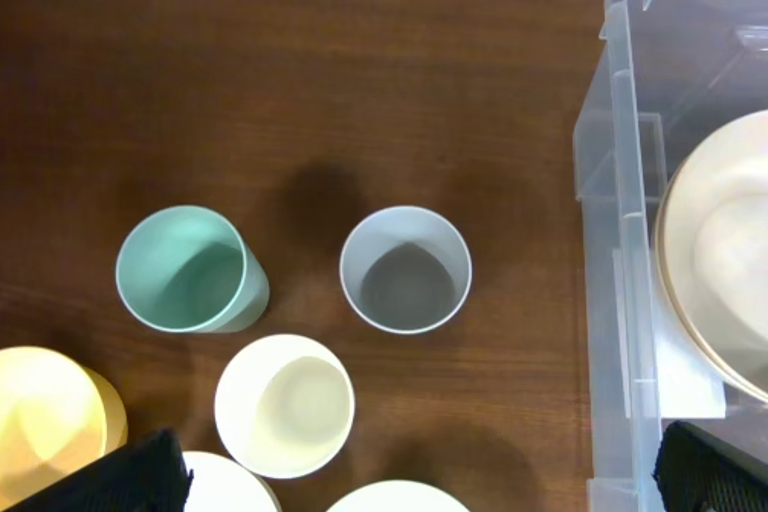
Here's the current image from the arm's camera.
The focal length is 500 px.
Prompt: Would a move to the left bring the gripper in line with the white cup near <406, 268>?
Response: yes

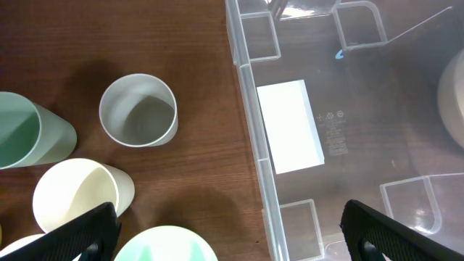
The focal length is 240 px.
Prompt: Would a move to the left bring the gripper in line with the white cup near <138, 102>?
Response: yes

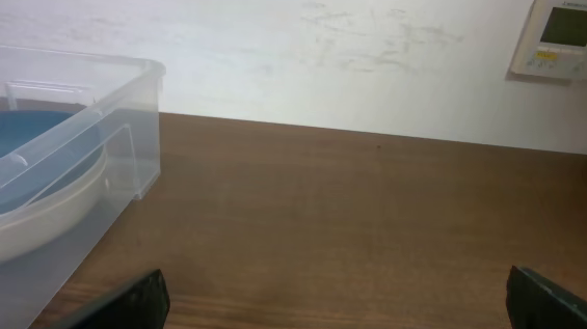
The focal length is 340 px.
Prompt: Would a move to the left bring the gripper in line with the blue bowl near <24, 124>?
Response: yes

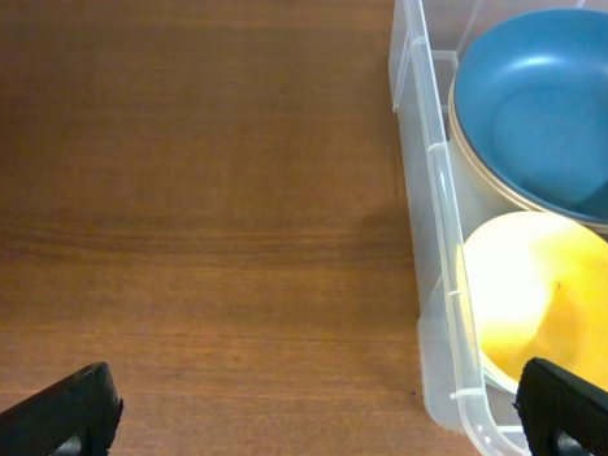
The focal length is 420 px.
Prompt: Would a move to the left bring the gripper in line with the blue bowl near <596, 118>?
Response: no

